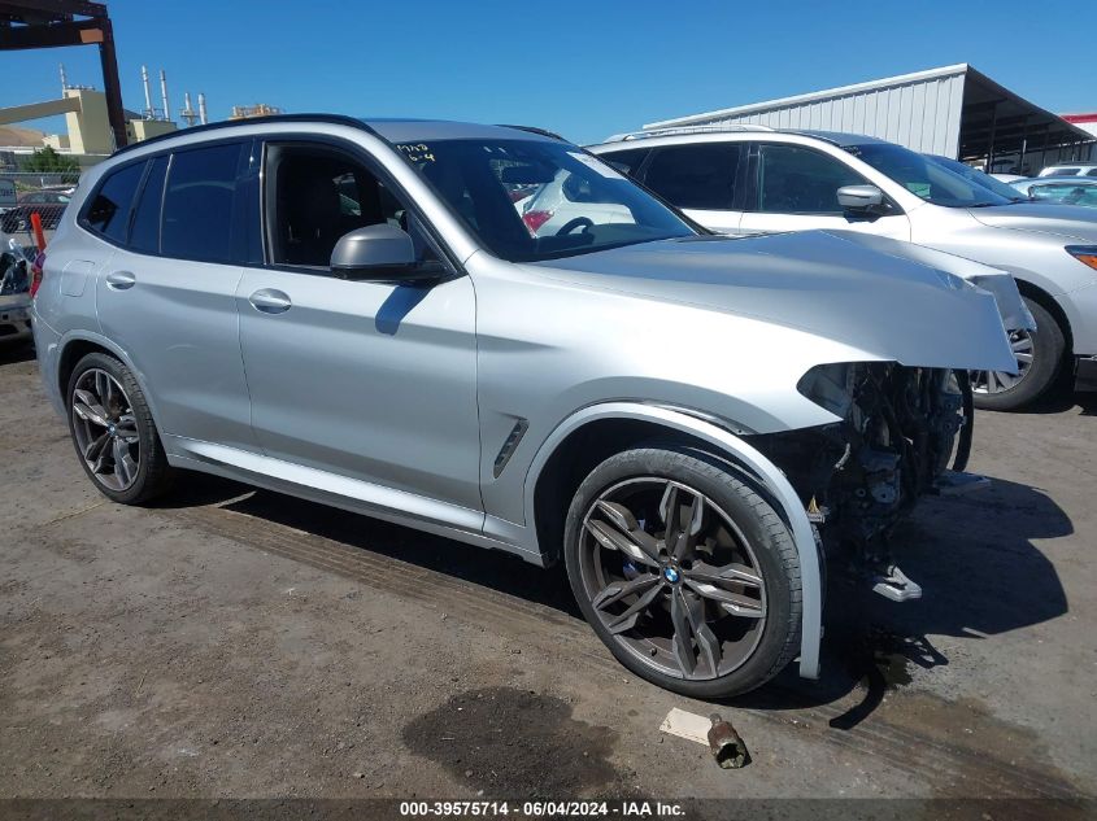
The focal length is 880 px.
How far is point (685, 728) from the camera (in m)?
2.709
